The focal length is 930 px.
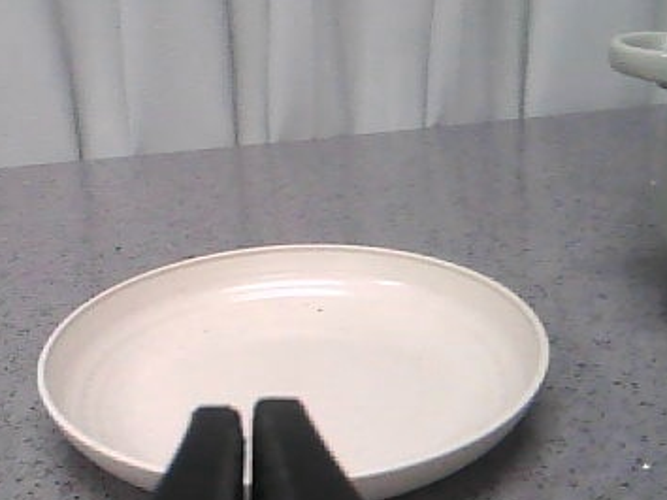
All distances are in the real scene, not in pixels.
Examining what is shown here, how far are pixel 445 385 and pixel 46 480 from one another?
0.511 ft

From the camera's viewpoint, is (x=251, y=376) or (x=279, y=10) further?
(x=279, y=10)

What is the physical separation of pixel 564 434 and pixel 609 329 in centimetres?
9.2

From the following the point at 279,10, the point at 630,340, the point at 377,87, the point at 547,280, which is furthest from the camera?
the point at 377,87

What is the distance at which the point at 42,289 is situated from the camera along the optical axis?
502 millimetres

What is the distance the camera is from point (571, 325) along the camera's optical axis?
43.6cm

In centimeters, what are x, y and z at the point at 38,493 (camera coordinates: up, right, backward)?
(-8.6, -10.4, -32.7)

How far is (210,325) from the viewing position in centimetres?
42.5

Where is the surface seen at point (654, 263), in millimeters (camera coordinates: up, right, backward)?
(-7, 163, -500)

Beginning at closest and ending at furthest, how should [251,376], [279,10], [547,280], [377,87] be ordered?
[251,376], [547,280], [279,10], [377,87]

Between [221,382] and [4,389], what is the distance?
0.321ft

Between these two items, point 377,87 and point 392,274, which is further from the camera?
point 377,87

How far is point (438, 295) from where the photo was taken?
1.400 feet

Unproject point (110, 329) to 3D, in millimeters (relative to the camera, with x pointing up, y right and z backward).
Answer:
(-35, -98, -406)

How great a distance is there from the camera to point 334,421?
355mm

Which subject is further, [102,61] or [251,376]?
[102,61]

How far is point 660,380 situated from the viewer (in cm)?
38.9

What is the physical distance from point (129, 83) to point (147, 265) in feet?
0.847

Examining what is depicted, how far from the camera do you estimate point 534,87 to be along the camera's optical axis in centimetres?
80.3

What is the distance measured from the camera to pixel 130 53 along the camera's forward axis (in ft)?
2.383

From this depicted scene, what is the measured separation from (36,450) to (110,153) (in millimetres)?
443

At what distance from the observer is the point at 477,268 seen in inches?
19.75

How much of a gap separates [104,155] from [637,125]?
0.427 meters
